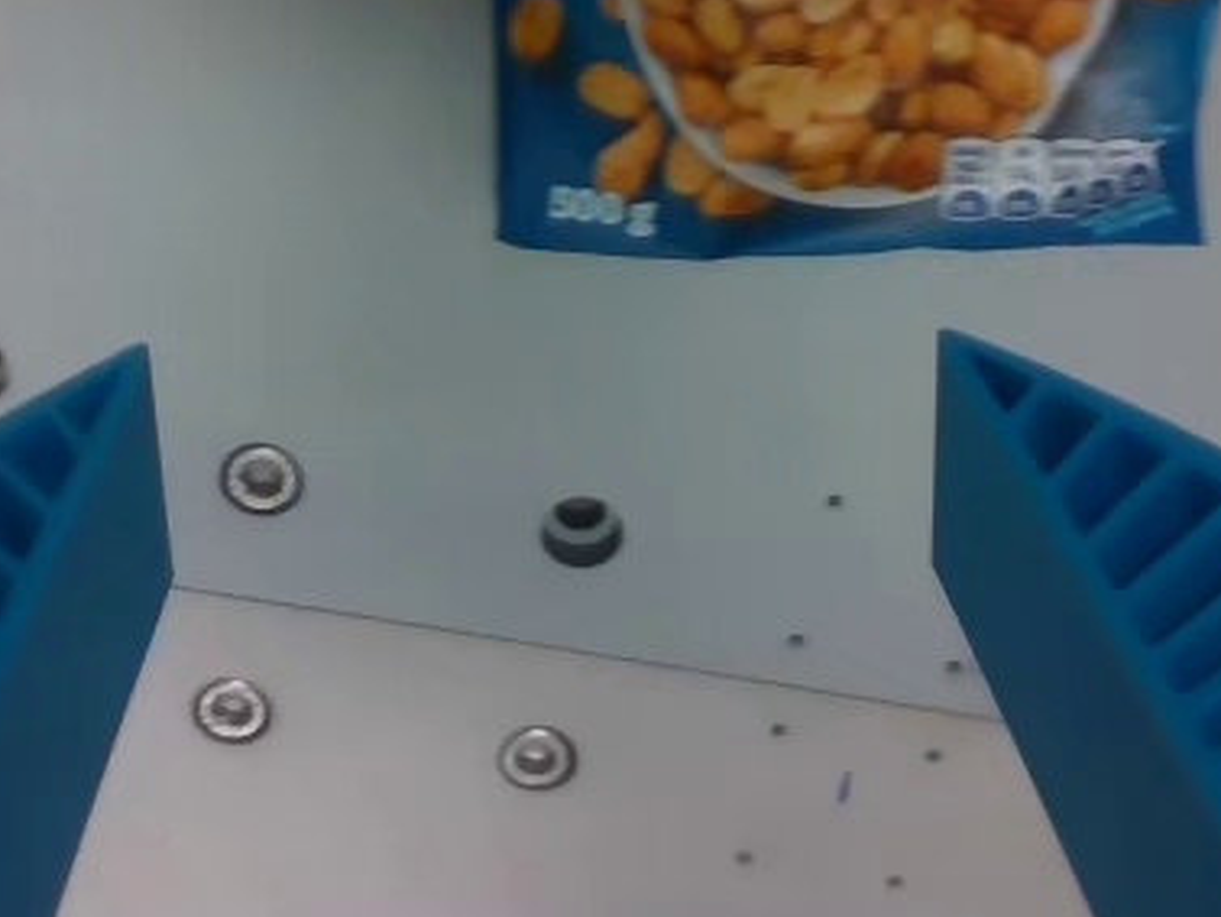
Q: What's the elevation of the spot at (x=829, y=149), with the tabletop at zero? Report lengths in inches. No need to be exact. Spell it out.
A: One inch.
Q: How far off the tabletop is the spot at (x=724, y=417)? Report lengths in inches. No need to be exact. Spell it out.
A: Zero inches.
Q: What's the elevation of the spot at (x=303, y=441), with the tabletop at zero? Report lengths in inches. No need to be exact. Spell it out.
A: Zero inches.
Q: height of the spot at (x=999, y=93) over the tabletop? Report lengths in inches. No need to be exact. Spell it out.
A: One inch.
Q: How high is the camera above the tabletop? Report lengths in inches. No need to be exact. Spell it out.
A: Fifteen inches.
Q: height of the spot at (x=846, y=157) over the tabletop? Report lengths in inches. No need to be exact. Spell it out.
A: One inch.
